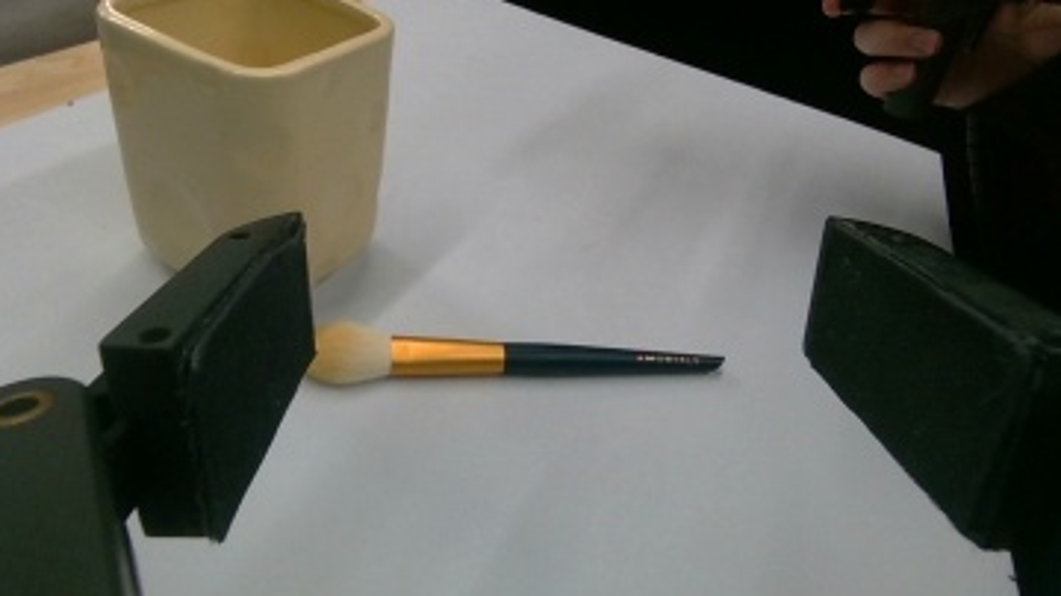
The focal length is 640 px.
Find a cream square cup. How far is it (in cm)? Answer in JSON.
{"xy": [263, 36], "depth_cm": 28.1}
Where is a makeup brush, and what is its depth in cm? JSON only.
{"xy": [363, 355], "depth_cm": 24.6}
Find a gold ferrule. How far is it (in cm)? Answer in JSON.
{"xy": [422, 355], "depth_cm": 25.5}
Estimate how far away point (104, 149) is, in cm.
33.8
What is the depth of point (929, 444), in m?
0.067
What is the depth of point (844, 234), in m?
0.082
